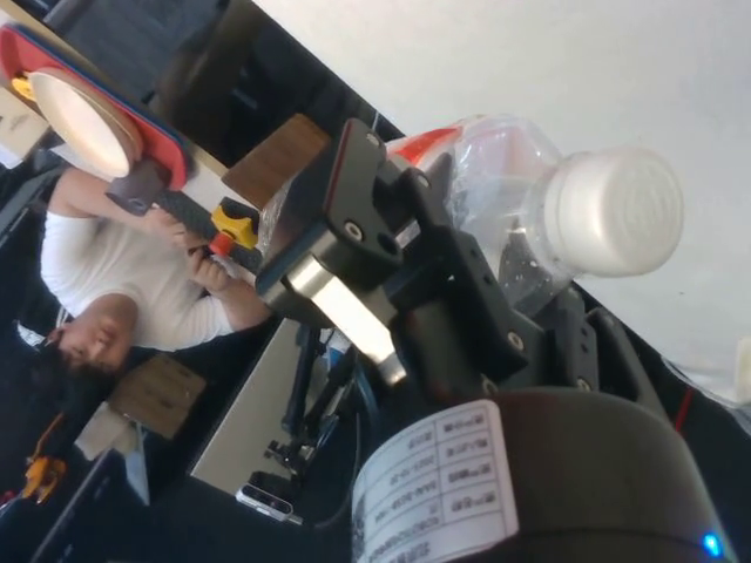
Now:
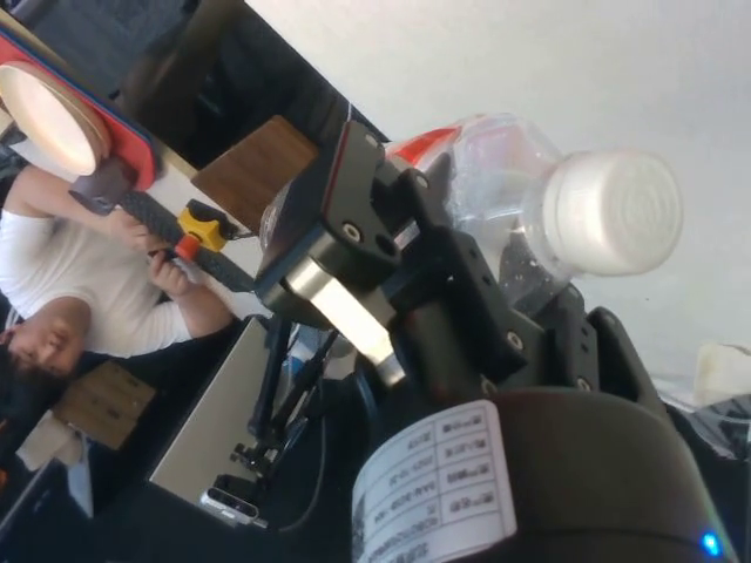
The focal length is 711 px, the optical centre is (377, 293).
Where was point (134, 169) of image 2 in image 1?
[167, 169]
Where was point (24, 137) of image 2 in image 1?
[61, 141]
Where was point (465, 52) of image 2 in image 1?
[475, 47]
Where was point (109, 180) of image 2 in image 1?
[144, 180]
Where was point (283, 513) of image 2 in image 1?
[318, 509]
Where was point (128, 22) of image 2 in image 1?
[165, 20]
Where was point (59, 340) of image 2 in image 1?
[107, 337]
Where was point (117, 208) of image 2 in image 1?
[155, 207]
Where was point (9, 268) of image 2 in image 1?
[57, 267]
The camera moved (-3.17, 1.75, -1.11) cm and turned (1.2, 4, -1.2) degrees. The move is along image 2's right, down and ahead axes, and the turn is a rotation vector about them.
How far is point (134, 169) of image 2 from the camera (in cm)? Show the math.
Match in image 1: (167, 169)
Lens distortion: small
Corrected for the turn = (167, 169) rotated by (-1.2, -4, 1.2) degrees = (115, 177)
Parallax in x = 115 - 134 = -19 px
Pixels from centre = 115 - 377 = -262 px
Depth = (focal length · move right - pixels from centre · move ahead) / parallax = (711 · (-3.17) - (-262) · (-1.11)) / (-19) = (-2253.87 - 290.82) / (-19) = -2544.69 / (-19) = 133.9 cm
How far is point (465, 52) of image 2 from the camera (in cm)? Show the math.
Match in image 1: (475, 47)
Lens distortion: small
Corrected for the turn = (475, 47) rotated by (-1.2, -4, 1.2) degrees = (429, 67)
Parallax in x = 429 - 465 = -36 px
Pixels from centre = 429 - 377 = 52 px
Depth = (focal length · move right - pixels from centre · move ahead) / parallax = (711 · (-3.17) - 52 · (-1.11)) / (-36) = (-2253.87 - (-57.72)) / (-36) = -2196.15 / (-36) = 61.0 cm
